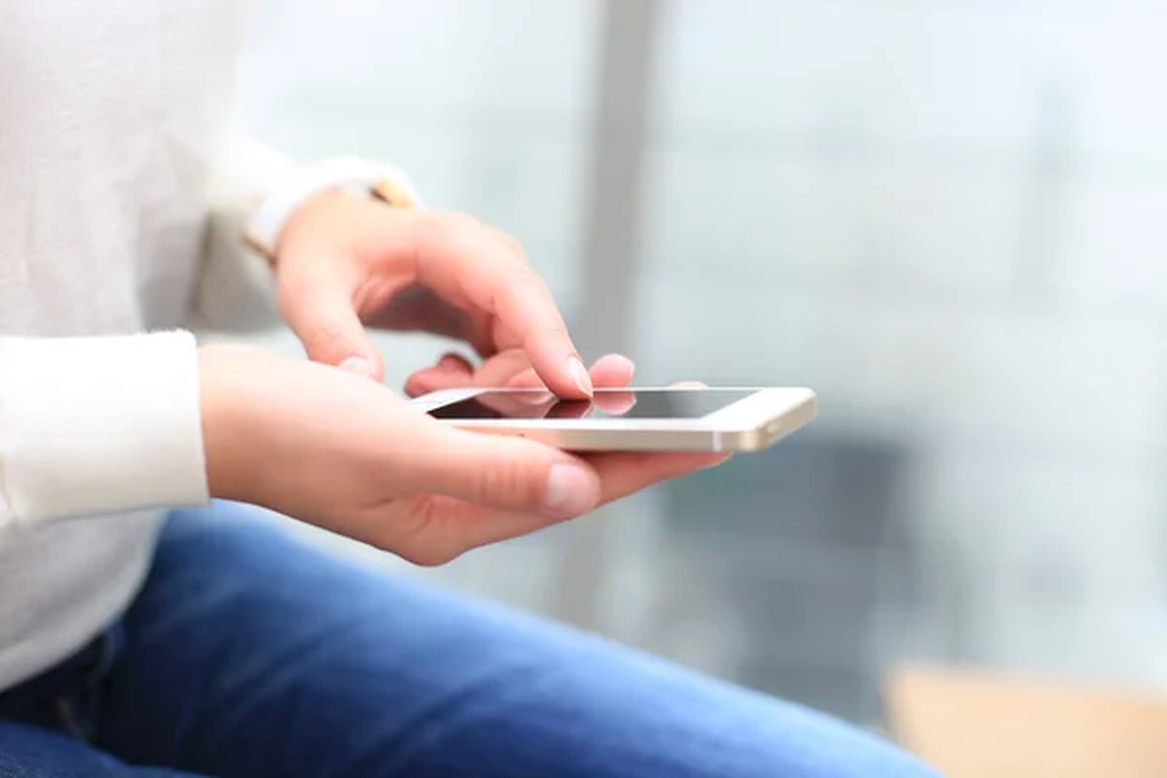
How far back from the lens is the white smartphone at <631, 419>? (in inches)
22.3in.

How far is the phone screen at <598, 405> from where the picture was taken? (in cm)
60.4cm.

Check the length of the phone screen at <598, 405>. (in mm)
96mm.

